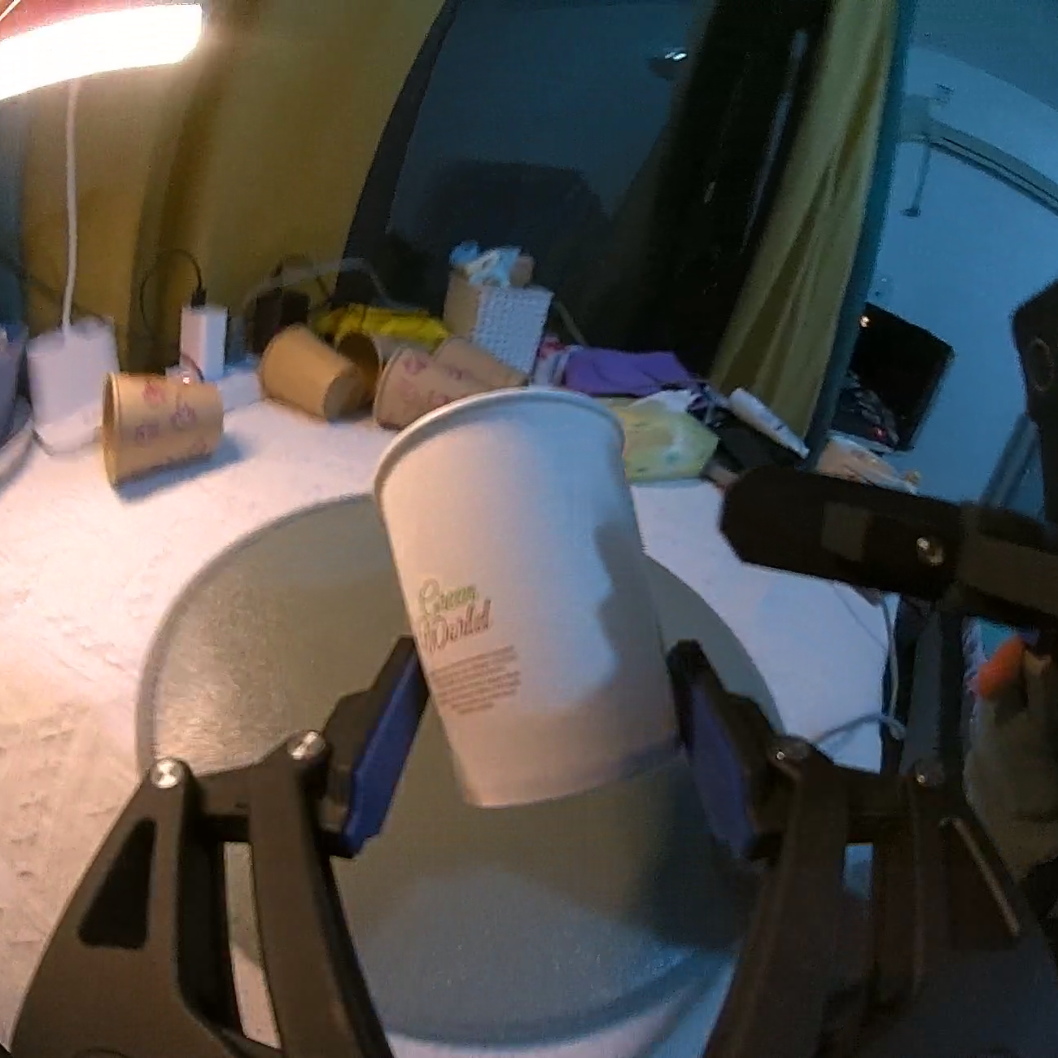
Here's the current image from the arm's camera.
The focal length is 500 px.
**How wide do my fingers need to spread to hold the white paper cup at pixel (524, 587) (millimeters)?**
approximately 54 millimeters

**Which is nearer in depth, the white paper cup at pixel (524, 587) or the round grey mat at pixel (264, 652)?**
the white paper cup

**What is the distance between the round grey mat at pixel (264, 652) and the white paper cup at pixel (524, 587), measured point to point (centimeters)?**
approximately 15.7 centimeters

